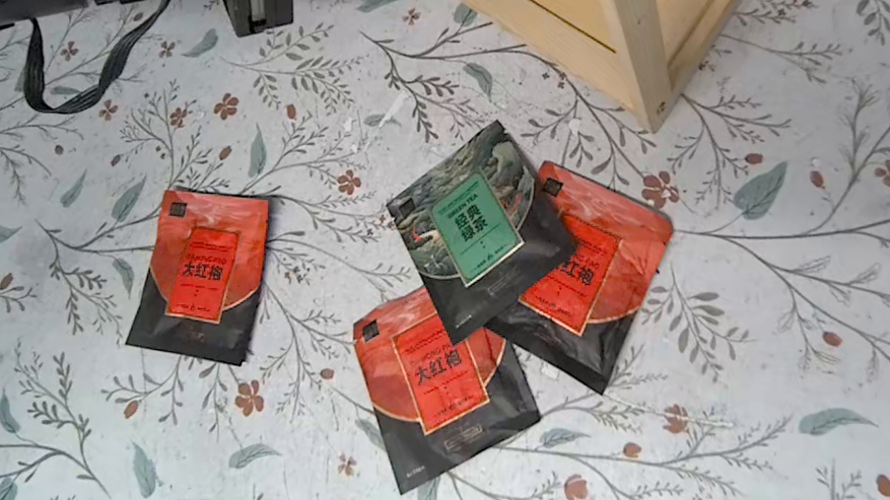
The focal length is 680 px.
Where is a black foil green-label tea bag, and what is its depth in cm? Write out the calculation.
Pixel: (485, 235)
Endpoints: (430, 170), (522, 293)
Apparent size = √((522 - 430)² + (293 - 170)²) = 154 px
Actual size ≈ 8.7 cm
Distance from the camera = focal length · actual size / apparent size = 680 · 8.7 / 154 = 38.4 cm
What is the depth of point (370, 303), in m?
0.379
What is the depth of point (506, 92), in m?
0.395
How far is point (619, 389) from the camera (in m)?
0.335
